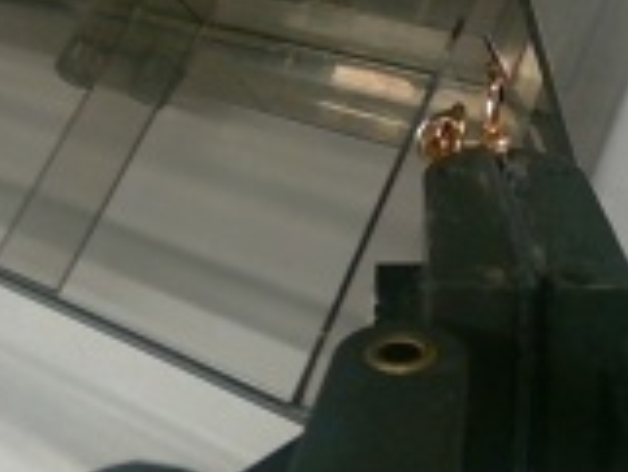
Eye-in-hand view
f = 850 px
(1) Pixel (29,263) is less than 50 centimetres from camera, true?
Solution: yes
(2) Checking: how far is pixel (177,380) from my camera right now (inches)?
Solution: 7.7 inches
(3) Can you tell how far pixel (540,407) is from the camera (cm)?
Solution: 7.8 centimetres
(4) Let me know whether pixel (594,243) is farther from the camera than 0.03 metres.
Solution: yes
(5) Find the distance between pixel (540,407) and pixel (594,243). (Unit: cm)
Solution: 1.6 centimetres
